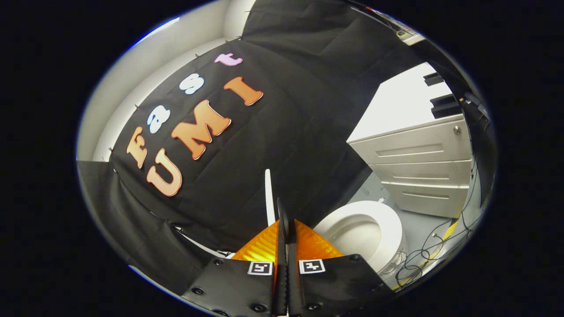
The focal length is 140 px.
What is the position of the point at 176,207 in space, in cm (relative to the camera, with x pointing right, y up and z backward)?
(-86.0, -38.3, -83.5)

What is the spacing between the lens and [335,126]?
1096 millimetres

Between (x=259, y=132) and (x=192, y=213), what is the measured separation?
0.864 meters

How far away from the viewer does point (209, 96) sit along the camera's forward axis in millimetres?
863

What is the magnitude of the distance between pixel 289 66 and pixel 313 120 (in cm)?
63.5

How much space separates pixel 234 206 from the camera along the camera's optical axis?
0.946 m

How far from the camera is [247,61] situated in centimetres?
91.2

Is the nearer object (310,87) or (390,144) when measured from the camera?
(390,144)

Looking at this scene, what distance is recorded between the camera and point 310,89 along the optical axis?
1036 mm

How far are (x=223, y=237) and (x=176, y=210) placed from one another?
462 mm

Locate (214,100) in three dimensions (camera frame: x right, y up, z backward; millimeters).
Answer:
(-537, 546, -875)

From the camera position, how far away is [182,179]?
2.775ft

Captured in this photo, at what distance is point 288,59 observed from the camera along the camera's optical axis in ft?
3.216

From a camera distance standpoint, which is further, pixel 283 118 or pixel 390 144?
pixel 283 118

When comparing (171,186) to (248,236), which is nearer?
(171,186)

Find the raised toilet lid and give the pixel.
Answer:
(269,196)

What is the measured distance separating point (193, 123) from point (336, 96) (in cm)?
118.4

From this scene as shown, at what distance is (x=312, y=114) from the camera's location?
41.29 inches
